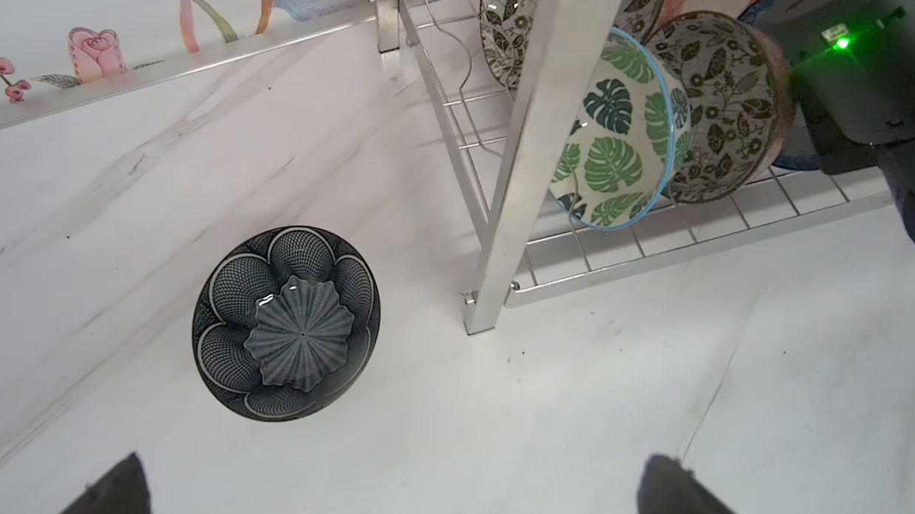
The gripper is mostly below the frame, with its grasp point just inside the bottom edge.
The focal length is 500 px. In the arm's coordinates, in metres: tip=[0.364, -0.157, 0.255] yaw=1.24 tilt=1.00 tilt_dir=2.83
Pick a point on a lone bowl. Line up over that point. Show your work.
Lone bowl: at (285, 324)
Where the gripper would land: (410, 505)
Offset right in the picture ≈ -0.083 m
Offset up in the picture ≈ 0.102 m
Picture right, in the arm's axes = (cos(yaw), sin(yaw)) = (cos(1.24), sin(1.24)) = (0.325, 0.946)
Picture up, in the arm's axes = (-sin(yaw), cos(yaw)) = (-0.946, 0.325)
Move = offset right × picture right + offset up × picture up = -0.083 × (0.325, 0.946) + 0.102 × (-0.946, 0.325) = (-0.123, -0.045) m
New position = tip + move = (0.364, -0.157) + (-0.123, -0.045) = (0.241, -0.202) m
Length of the move = √((-0.123)² + (-0.045)²) = 0.131 m
Lined up already (within 0.02 m)? 0.131 ≥ 0.02, so no
